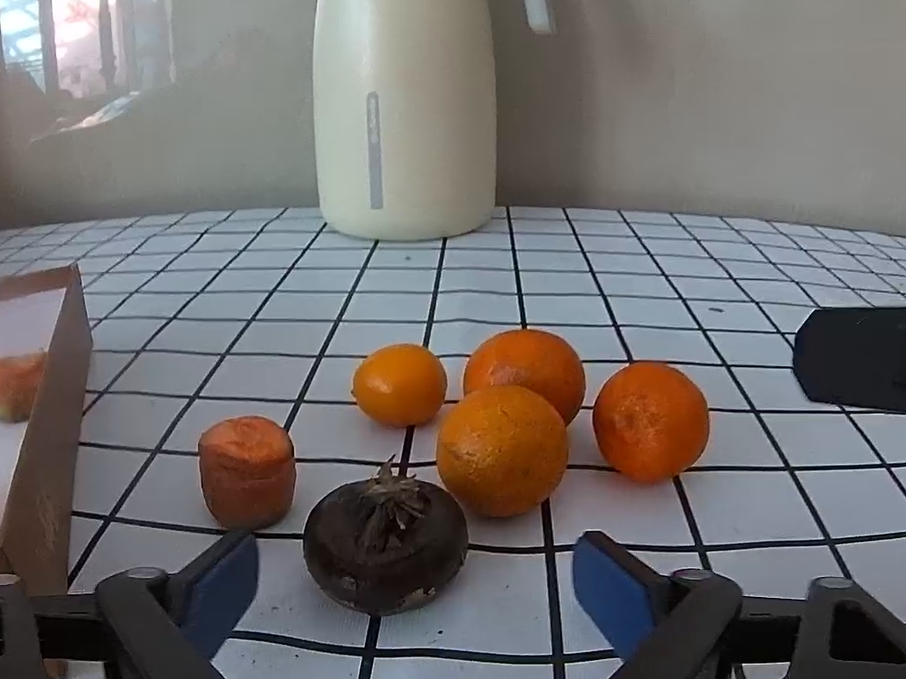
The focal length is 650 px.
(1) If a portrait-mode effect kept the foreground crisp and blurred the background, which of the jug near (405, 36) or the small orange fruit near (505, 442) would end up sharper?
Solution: The small orange fruit
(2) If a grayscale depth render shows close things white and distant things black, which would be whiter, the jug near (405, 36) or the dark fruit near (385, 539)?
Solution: The dark fruit
